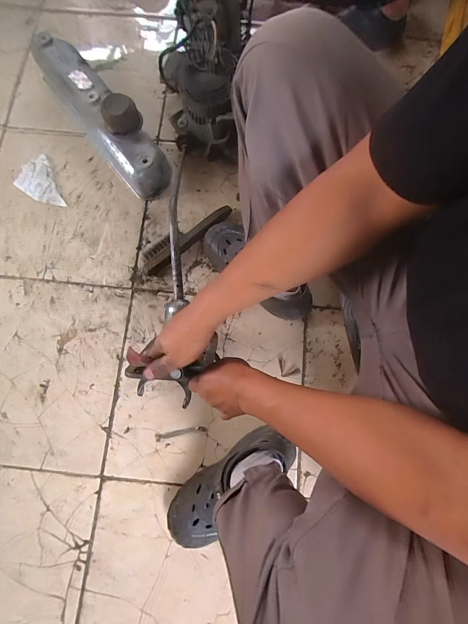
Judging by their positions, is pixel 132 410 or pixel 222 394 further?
pixel 132 410

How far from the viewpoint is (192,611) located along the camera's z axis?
21.83 inches

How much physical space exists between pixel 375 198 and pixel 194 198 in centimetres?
54.6

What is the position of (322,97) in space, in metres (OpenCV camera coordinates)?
(0.082, -0.200, 0.271)

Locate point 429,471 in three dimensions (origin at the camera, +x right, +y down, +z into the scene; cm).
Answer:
(13.6, 11.1, 20.3)

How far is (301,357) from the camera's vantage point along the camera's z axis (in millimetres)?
652

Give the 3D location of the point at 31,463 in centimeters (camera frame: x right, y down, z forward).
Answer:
(-41.5, 31.1, 59.7)

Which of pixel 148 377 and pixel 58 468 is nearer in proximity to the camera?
pixel 148 377

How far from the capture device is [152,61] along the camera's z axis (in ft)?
2.51

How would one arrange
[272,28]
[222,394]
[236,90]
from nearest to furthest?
[272,28] < [236,90] < [222,394]

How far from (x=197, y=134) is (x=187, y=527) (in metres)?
0.82

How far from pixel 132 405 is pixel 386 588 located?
539 mm

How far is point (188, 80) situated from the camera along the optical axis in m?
0.59

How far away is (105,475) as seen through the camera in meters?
0.60

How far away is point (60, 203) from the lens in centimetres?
70.2

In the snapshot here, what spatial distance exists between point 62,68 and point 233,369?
2.711 ft

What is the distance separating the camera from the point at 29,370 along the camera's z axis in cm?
63.8

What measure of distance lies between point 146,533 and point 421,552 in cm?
55.5

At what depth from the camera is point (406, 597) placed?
0.19 metres

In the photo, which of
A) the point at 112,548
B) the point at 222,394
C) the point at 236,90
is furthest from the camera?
the point at 112,548

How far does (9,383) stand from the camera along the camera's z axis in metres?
0.64

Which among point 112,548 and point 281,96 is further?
point 112,548

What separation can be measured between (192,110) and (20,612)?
1.05 meters
